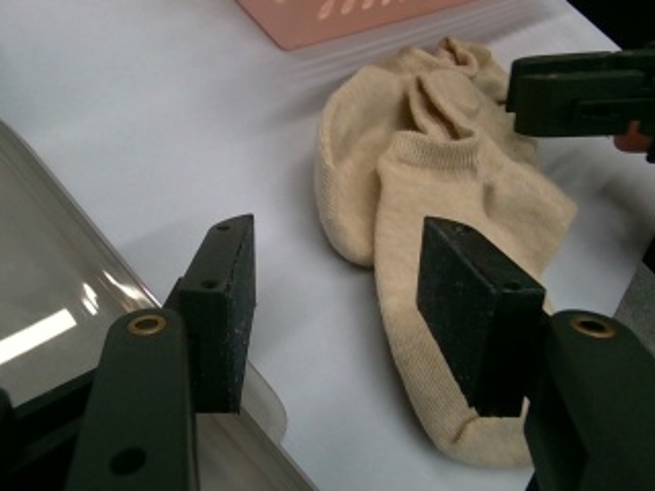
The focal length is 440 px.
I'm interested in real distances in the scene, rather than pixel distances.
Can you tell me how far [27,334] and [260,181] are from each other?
83 mm

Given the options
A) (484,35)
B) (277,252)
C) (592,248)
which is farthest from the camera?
(484,35)

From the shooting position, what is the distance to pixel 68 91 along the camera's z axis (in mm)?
133

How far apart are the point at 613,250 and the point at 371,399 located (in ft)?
0.552

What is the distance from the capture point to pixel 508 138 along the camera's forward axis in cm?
20.2

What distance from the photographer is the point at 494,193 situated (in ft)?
0.580

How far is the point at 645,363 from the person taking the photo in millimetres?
64

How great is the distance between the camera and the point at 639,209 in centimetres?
26.4

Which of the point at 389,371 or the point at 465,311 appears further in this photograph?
the point at 389,371

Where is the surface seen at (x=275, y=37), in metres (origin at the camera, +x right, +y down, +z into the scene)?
(-0.022, -0.089, 0.188)

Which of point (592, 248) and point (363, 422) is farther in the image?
point (592, 248)

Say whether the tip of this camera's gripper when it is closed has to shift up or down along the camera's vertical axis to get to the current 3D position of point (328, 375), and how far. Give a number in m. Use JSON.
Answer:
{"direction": "down", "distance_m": 0.030}

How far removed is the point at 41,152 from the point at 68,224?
26mm

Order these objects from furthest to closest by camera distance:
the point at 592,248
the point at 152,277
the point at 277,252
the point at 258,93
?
the point at 592,248
the point at 258,93
the point at 277,252
the point at 152,277

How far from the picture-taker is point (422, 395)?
5.10 inches

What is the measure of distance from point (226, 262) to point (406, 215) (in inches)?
3.48

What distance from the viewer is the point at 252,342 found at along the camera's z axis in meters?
0.121

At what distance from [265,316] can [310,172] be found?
0.198ft

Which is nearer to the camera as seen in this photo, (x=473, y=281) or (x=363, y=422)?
(x=473, y=281)

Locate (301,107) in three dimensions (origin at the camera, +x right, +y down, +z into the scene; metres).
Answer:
(-0.011, -0.056, 0.178)

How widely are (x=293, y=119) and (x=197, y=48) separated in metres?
0.047

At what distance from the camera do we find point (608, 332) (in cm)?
7.0

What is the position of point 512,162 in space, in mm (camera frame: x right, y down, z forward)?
(76, -34, 188)

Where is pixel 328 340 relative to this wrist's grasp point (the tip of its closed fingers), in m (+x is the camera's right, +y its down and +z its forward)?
(-0.002, 0.022, 0.019)

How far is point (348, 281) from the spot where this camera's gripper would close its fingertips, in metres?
0.034

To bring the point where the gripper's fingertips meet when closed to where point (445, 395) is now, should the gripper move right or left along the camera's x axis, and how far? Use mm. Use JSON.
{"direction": "right", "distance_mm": 32}

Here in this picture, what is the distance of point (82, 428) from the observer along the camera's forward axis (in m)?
0.049
